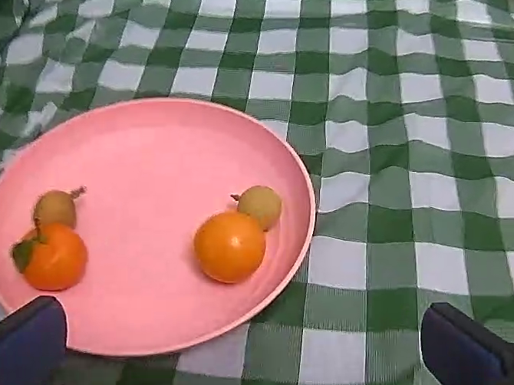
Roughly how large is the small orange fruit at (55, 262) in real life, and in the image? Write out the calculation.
Physical span: about 3.8 cm
Opposite edges: (31, 230), (73, 285)
Apparent span = sqrt((73 - 31)^2 + (285 - 230)^2) = 69 px
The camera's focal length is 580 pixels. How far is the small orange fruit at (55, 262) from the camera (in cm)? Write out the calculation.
Distance from the camera = focal length * physical span / apparent span = 580 * 3.8 / 69 = 31.9 cm
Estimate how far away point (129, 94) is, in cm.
44.8
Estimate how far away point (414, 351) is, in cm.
27.4
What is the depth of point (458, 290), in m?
0.300
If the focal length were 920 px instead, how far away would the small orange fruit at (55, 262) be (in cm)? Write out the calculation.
Distance from the camera = focal length * physical span / apparent span = 920 * 3.8 / 69 = 50.7 cm
